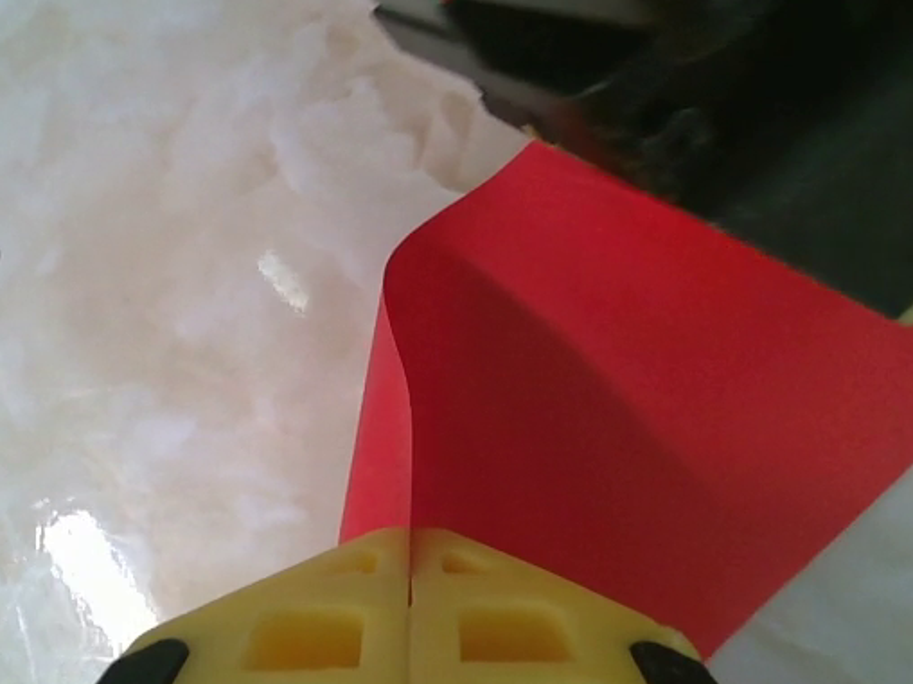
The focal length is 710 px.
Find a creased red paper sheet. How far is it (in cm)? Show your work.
Location: (615, 397)
Endpoints: (378, 325), (895, 479)
Span in the image = √((895 - 378)² + (479 - 325)²) = 539 px
True span ≈ 10.2 cm
Distance from the camera = focal length × true span / span in the image = 710 × 10.2 / 539 = 13.4 cm
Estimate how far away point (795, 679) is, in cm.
12.1
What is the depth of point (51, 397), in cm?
16.0
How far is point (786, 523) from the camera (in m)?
0.127
